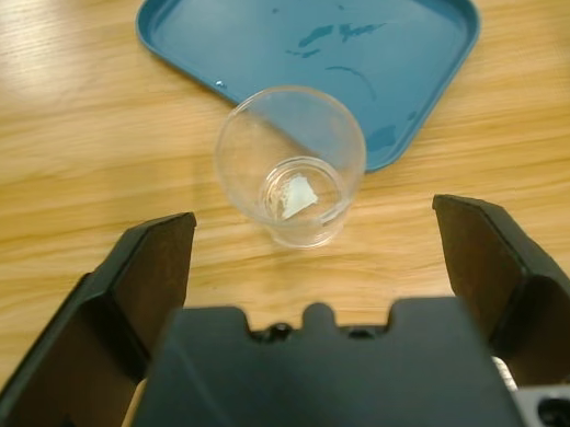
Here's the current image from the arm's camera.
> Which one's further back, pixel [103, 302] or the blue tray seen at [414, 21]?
the blue tray seen at [414, 21]
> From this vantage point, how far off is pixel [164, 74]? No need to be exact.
28 cm
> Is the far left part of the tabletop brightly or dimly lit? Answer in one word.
Brightly
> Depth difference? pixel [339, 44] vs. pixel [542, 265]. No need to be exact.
19 cm
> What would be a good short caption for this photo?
Gripper reaching for a clear cup
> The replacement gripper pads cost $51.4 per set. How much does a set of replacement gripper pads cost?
$51.4 per set
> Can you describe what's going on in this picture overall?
A clear, empty-looking cup with a small pale patch at its bottom stands on a light wood-grain surface, between the open dark jaws of a gripper. Behind it is a blue tray with a few wet-looking marks on it.
